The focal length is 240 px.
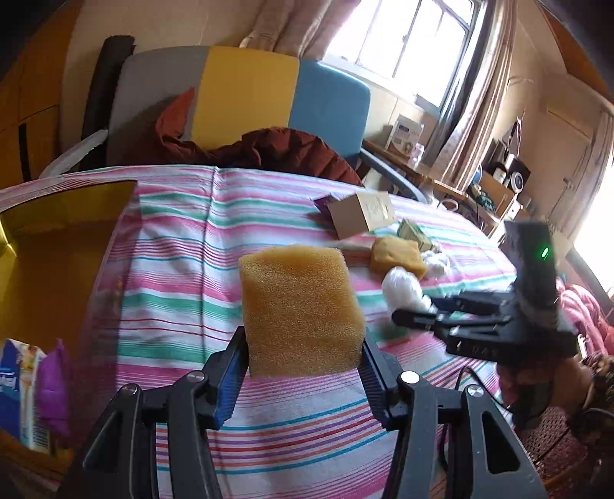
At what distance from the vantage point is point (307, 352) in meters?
0.095

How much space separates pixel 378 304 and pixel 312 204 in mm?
207

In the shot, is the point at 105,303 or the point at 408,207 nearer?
the point at 105,303

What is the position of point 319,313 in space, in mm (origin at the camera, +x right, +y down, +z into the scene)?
(8, 20, 102)

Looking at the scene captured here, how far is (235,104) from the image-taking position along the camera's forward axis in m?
0.715

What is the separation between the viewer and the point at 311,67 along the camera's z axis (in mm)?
716

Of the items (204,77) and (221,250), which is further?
(204,77)

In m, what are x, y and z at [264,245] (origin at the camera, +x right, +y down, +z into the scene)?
(-0.041, -0.026, 0.260)

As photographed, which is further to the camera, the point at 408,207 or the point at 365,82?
the point at 365,82

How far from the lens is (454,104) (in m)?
1.119

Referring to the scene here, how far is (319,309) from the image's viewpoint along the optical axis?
10.3cm

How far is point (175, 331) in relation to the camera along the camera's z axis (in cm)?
15.4

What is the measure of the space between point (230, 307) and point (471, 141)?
1887 millimetres

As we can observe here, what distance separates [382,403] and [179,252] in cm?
21.4

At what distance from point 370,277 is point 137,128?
0.969m

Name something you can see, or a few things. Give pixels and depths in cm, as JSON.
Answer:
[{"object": "yellow sponge block", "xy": [299, 307], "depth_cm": 10.3}, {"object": "striped tablecloth", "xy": [173, 250], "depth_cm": 20.9}]

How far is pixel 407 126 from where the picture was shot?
1.037 m

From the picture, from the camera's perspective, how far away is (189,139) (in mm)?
733
